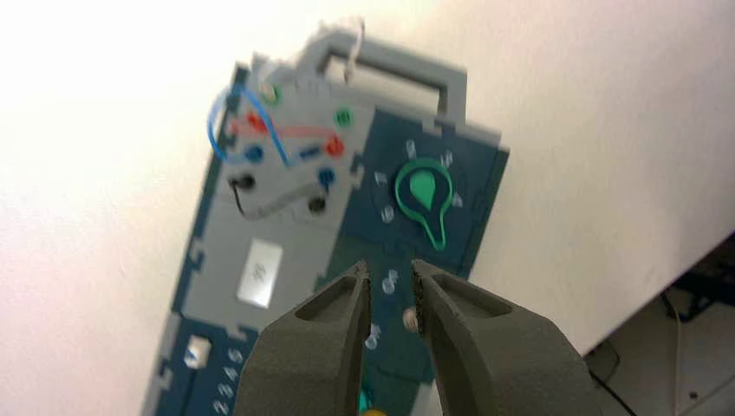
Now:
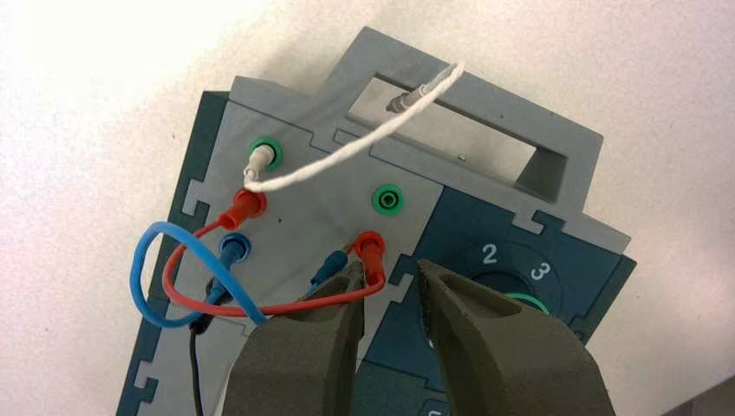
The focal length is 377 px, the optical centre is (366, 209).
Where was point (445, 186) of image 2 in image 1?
[376, 108]
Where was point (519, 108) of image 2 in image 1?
[413, 59]
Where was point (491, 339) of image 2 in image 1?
on the gripper
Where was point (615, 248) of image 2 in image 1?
[492, 141]
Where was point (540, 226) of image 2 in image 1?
[440, 131]
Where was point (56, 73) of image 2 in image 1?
[143, 87]
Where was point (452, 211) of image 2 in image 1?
[383, 124]
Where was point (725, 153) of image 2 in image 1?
[594, 108]
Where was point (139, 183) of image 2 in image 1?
[189, 155]
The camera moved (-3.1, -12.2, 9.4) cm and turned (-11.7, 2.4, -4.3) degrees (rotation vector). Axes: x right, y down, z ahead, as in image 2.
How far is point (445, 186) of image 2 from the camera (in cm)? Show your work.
Same point in image 1: (376, 108)
Lens distortion: small
With the camera's turn undone = (376, 108) rotated by (11.7, -2.4, 4.3) degrees = (372, 20)
Shift in y = 20 - 186 = -166 px
Pixels from centre = 20 - 209 = -189 px
Depth = (focal length · move down - pixels from centre · move ahead) / shift = (377 · (-12.2) - (-189) · 9.4) / (-166) = (-4599.4 - (-1776.6)) / (-166) = -2822.8 / (-166) = 17.0 cm
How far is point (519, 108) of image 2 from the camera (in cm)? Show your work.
Same point in image 1: (413, 59)
Lens distortion: small
With the camera's turn undone = (413, 59) rotated by (11.7, -2.4, 4.3) degrees = (417, -34)
Shift in y = -34 - 108 = -142 px
Pixels from centre = -34 - 209 = -243 px
Depth = (focal length · move down - pixels from centre · move ahead) / shift = (377 · (-12.2) - (-243) · 9.4) / (-142) = (-4599.4 - (-2284.2)) / (-142) = -2315.2 / (-142) = 16.3 cm
